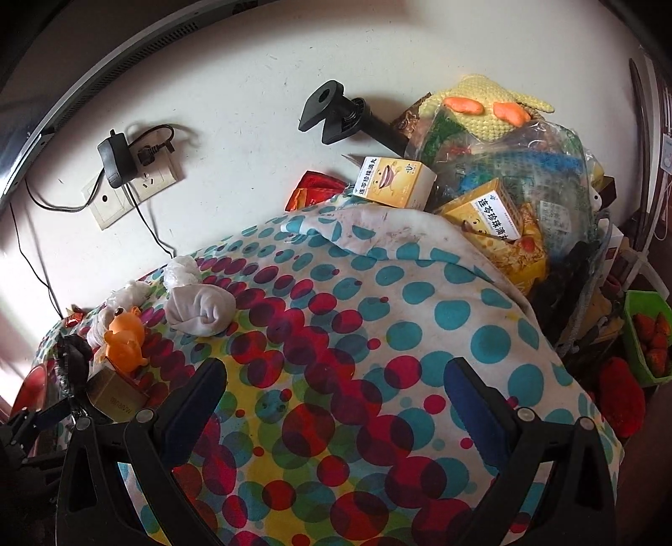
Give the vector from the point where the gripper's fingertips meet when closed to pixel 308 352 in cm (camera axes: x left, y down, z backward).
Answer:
(2.0, 1.1, -4.9)

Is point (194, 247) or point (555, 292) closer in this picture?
point (555, 292)

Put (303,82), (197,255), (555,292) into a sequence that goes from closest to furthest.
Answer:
(555,292) → (303,82) → (197,255)

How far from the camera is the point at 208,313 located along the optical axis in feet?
0.618

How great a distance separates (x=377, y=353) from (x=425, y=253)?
0.089 metres

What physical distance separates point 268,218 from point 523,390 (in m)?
0.381

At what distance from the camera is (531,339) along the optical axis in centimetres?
12.2

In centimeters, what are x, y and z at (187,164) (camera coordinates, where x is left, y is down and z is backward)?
(21.0, -17.2, -29.7)

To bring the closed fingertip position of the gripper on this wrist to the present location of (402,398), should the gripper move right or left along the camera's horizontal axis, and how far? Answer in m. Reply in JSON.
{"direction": "right", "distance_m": 0.038}

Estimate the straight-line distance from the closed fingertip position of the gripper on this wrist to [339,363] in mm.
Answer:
40

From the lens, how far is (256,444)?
130 millimetres

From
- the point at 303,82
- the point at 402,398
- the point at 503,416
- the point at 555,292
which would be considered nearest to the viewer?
the point at 503,416

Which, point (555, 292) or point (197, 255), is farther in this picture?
point (197, 255)

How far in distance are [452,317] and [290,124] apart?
1.041 feet

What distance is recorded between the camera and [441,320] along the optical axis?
0.528 feet

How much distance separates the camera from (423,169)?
22.2cm

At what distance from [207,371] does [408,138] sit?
1.170 ft

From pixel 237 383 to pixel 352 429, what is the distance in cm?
9.0

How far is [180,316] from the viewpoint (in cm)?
18.8

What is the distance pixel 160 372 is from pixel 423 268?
0.843ft

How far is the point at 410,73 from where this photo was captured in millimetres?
285

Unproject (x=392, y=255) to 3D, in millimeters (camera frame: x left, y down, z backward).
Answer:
(-51, -26, -223)

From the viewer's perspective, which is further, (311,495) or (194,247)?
(194,247)

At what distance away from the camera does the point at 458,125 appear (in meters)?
0.245

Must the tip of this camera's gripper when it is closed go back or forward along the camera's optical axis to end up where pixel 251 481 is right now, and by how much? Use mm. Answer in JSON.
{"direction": "back", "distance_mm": 18}

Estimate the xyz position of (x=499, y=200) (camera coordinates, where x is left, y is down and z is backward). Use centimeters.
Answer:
(-13.7, -7.1, -17.7)

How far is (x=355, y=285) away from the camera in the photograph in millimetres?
219
